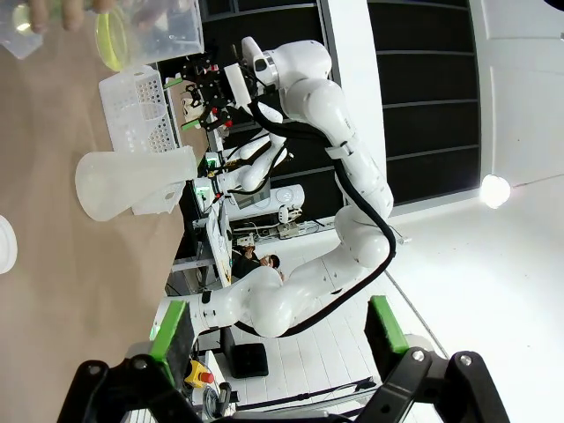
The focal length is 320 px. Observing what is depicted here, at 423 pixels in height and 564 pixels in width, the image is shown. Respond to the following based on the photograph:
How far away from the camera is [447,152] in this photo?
17.137 ft

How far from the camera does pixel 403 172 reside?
5.232 metres

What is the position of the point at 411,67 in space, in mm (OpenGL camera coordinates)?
(2147, 2463, -4523)

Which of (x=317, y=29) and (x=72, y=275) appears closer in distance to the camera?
(x=72, y=275)

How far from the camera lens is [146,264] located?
587 millimetres

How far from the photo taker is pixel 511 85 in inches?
163.98

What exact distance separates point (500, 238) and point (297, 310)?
16.184 feet

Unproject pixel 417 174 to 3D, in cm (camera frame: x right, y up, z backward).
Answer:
(244.8, 76.4, -530.3)

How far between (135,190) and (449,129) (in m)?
5.899

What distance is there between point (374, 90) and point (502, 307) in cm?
353.4

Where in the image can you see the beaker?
(142, 34)

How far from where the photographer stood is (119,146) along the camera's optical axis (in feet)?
1.703

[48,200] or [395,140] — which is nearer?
[48,200]

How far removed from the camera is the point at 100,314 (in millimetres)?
372

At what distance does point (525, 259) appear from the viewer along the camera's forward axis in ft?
12.152

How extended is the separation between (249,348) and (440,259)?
301.2cm

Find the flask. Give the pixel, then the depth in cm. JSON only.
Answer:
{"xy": [132, 181], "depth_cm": 39.5}

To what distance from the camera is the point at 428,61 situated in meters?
4.516

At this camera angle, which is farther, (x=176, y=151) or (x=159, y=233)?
(x=159, y=233)
